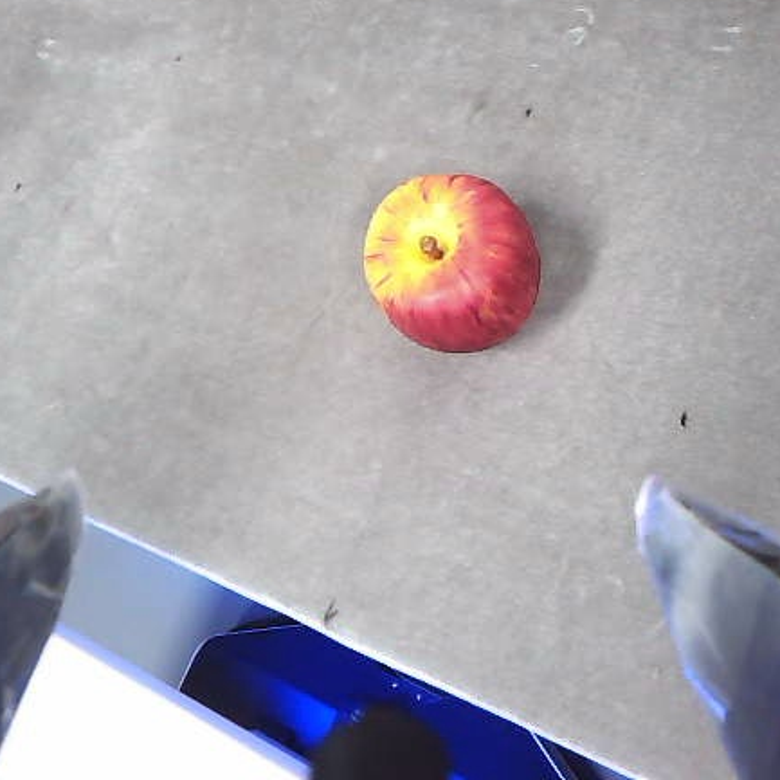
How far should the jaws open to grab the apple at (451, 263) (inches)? Approximately 2.7 inches.
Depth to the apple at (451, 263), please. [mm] Approximately 308 millimetres.
